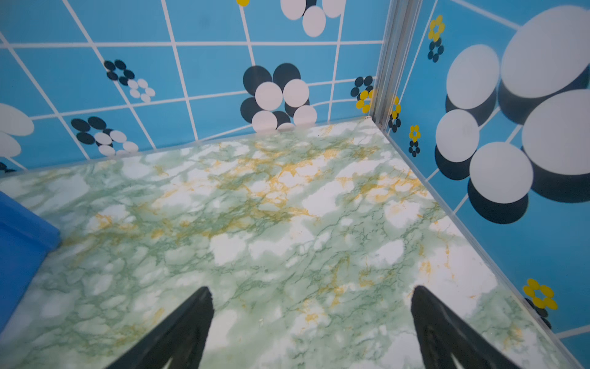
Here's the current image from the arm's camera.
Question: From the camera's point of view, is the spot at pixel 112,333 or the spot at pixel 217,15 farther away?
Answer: The spot at pixel 217,15.

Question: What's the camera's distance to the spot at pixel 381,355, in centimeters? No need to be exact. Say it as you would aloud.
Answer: Nineteen centimetres.

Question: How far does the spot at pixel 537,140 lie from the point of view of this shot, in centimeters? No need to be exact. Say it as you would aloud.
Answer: Twenty-three centimetres.

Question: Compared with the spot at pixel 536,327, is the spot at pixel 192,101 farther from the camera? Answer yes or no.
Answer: Yes.

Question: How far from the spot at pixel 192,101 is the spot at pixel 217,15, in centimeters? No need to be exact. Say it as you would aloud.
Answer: Fourteen centimetres.

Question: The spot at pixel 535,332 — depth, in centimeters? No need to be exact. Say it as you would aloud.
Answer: Twenty-one centimetres.

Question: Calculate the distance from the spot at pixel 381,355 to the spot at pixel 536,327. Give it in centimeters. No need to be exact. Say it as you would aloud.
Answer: Sixteen centimetres.

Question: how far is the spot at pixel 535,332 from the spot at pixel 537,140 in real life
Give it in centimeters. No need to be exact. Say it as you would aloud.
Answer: Nineteen centimetres.

